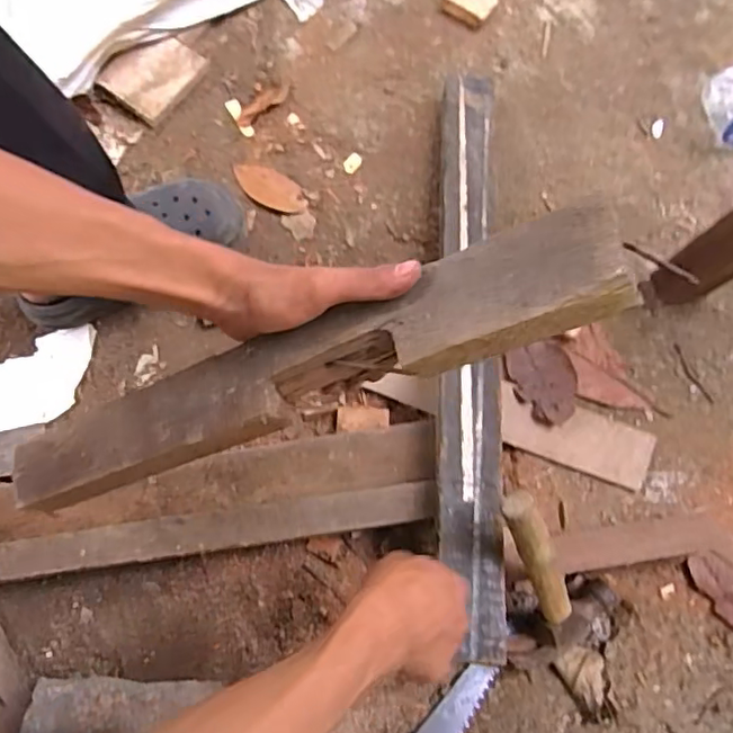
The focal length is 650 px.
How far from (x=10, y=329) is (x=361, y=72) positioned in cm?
55.0

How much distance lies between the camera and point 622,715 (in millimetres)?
637

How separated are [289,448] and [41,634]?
12.99 inches

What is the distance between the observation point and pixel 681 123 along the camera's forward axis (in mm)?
861

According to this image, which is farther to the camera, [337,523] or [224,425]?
[337,523]

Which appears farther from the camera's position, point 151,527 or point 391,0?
point 391,0

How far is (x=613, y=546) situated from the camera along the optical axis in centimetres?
64.1

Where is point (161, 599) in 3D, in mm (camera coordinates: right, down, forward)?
(-217, 247, 650)

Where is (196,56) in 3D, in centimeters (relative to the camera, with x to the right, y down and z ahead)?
(-22.4, -39.9, 84.6)

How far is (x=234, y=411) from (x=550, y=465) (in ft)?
1.324

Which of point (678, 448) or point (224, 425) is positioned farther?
point (678, 448)

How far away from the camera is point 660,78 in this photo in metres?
0.892

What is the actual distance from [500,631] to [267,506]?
0.244m

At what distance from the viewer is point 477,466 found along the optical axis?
2.063 ft

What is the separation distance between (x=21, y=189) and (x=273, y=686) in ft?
1.010

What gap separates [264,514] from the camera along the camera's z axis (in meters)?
0.637

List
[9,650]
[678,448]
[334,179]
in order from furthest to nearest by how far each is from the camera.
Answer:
1. [334,179]
2. [678,448]
3. [9,650]

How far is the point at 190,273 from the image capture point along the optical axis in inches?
15.62

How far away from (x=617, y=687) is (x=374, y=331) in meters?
0.473

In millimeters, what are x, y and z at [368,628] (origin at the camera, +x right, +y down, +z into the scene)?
(0, 167, 407)

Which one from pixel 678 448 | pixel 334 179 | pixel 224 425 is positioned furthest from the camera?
pixel 334 179

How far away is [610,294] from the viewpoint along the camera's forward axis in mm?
358

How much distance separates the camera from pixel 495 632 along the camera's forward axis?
22.32 inches
